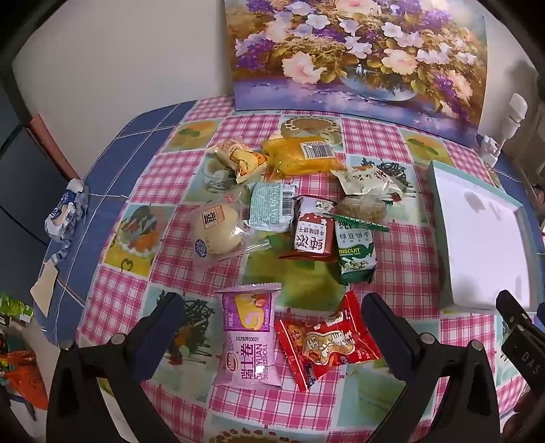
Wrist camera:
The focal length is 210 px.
Query: What's the spatial distance between the red peanut pack at pixel x=327, y=341 and the spot at pixel x=328, y=134? A rough figure will do. Reply in plain English.
Result: I'd say 0.33 m.
Query: What distance is the yellow pack at pixel x=303, y=153 from the camera at? A rough figure will do. Reply in plain English.
Result: The depth is 0.25 m.
Query: Find the distance between the green biscuit pack at pixel x=356, y=254 and the spot at pixel x=308, y=283. A rough figure will do. Reply in plain English.
Result: Around 0.06 m, point to point.
Query: what depth is the round bun at pixel x=217, y=232 at
A rough figure will do. Reply in plain English.
Result: Looks like 0.21 m.
Query: Find the distance between the purple Swiss-roll pack at pixel x=248, y=337 and the camera. A rough figure will do. Reply in plain English.
Result: I'd estimate 0.16 m.
Query: So how far away from us is the green biscuit pack at pixel x=356, y=254 in this picture? A rough figure will do. Reply in plain English.
Result: Roughly 0.20 m.
Query: does the camera sit more than 0.067 m from the red peanut pack at pixel x=327, y=341
Result: Yes.
Query: Is it the spot at pixel x=110, y=172 or the checked tablecloth at pixel x=170, y=177 that's closer to the camera? Reply in plain English.
Result: The checked tablecloth at pixel x=170, y=177 sits closer.
